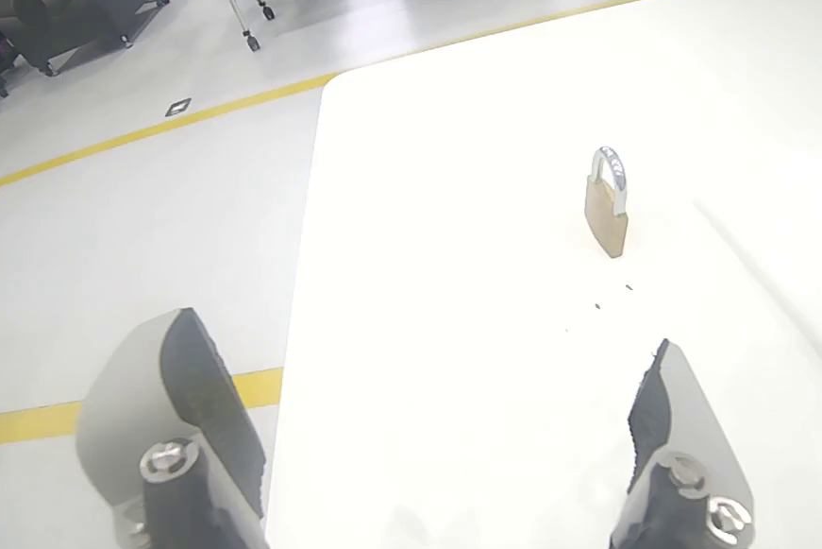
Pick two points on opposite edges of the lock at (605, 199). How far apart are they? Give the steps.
Real span ≈ 6.7 cm
Endpoints: (604, 145), (607, 254)
Span in pixels = sqrt((607 - 604)^2 + (254 - 145)^2) = 109 px
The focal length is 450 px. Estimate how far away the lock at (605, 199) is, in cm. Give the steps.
Depth = focal length * real span / span in pixels = 450 * 6.7 / 109 = 27.7 cm
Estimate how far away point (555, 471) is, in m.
0.226
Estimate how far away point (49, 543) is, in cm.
105.0
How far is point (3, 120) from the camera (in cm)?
266.4
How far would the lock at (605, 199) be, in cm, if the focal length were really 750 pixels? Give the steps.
Depth = focal length * real span / span in pixels = 750 * 6.7 / 109 = 46.1 cm
